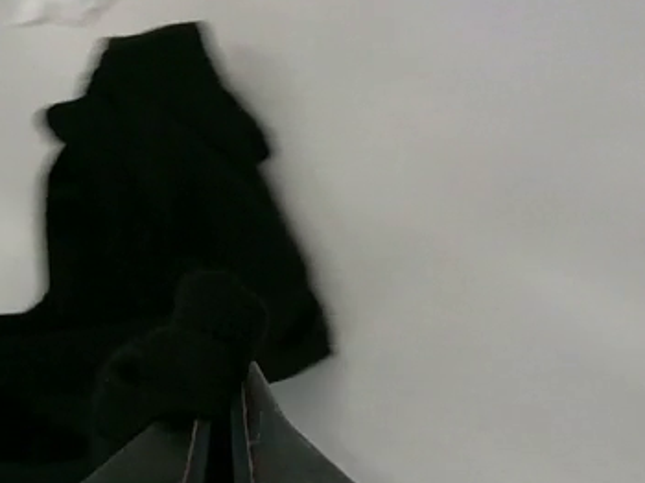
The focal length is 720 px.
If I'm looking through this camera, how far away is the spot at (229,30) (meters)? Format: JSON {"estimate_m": 0.507}
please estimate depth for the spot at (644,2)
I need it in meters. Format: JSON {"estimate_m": 0.420}
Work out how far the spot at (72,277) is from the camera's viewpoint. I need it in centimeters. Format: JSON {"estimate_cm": 41.1}
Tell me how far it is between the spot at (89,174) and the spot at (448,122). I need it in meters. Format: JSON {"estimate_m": 0.218}
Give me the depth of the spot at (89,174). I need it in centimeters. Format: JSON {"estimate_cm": 44.3}
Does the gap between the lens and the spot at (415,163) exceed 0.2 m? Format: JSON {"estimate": true}
